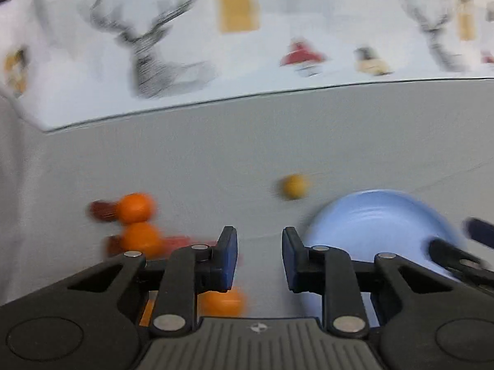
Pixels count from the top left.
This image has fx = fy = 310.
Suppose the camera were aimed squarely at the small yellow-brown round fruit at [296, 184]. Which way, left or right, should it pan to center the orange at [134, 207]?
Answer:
Left
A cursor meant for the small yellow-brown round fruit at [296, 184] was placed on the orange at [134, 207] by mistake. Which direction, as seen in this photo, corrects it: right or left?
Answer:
Right
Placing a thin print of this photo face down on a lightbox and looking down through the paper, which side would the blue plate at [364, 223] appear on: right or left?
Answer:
Left
